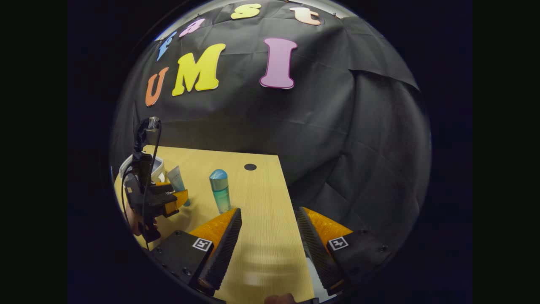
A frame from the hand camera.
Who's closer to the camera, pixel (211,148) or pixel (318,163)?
Looks like pixel (211,148).
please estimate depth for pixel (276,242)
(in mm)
Somewhere near 267 mm.
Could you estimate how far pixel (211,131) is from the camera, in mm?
About 667 mm.
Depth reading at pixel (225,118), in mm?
I'd say 640 mm.
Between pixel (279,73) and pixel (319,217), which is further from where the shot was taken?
Pixel (279,73) is farther.
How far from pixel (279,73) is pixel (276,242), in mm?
Around 751 mm.
